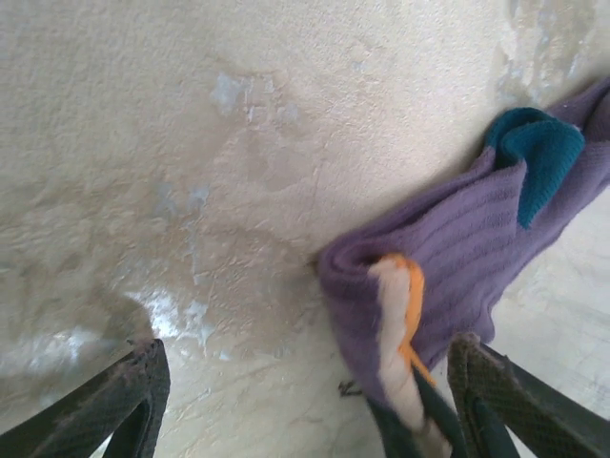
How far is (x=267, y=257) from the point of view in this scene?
4.52 inches

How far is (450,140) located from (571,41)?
10.1 cm

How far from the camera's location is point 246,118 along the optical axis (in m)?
0.098

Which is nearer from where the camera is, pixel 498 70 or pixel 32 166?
pixel 32 166

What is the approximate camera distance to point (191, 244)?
9.9 centimetres

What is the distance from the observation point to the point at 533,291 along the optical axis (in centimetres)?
24.8

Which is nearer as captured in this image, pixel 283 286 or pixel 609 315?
pixel 283 286

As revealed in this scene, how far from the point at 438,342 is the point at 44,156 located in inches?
6.00

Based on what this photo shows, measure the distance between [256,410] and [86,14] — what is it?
0.125 m

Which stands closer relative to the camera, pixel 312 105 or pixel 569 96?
pixel 312 105

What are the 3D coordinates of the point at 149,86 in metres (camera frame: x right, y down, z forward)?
(-0.034, -0.032, 0.083)

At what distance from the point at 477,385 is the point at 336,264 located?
54 mm

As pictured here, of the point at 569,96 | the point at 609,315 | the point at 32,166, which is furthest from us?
the point at 609,315

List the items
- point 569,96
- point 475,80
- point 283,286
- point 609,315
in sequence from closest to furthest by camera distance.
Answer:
point 283,286 < point 475,80 < point 569,96 < point 609,315

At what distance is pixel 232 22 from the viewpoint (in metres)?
0.089

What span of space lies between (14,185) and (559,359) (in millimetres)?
403

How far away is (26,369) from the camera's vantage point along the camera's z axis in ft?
0.278

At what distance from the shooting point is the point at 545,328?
0.927ft

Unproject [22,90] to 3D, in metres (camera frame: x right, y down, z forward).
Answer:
(-0.054, -0.026, 0.071)

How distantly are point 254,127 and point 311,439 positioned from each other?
0.128m

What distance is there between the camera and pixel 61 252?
0.082 metres

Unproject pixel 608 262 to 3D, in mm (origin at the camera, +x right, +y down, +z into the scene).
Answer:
(279, 33, 333)

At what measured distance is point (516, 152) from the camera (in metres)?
0.158
